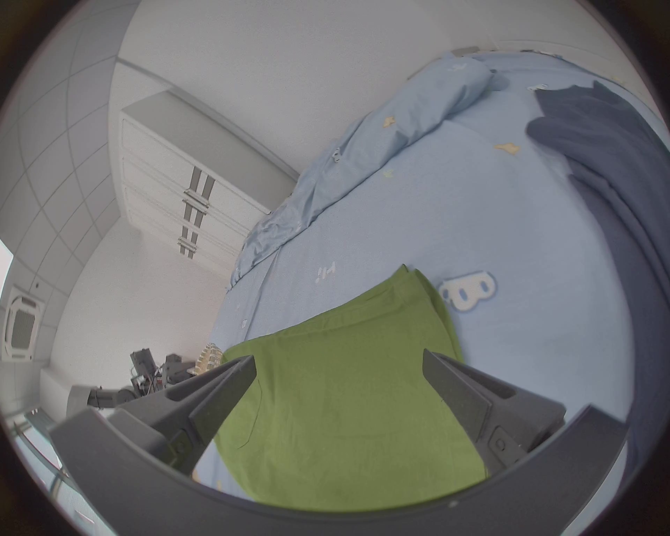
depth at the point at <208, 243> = 168.1 cm
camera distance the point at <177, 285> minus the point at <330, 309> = 192.9 cm
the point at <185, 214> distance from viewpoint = 133.9 cm
